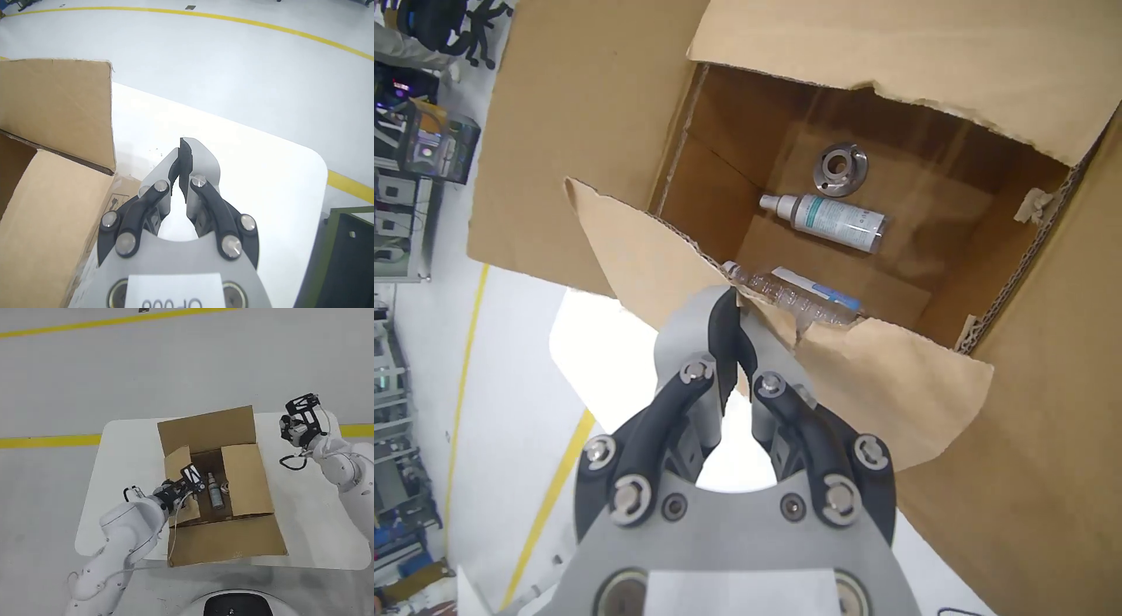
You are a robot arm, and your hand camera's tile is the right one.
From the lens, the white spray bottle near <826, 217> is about 11.0 in away.
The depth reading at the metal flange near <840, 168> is 11.5 in.
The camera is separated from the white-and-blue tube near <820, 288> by 10.9 in.
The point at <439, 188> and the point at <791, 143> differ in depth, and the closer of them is the point at <791, 143>.
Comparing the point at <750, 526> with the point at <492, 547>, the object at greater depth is the point at <492, 547>.
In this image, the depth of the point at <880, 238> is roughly 10.8 in.
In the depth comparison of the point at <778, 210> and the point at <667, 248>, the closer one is the point at <667, 248>.
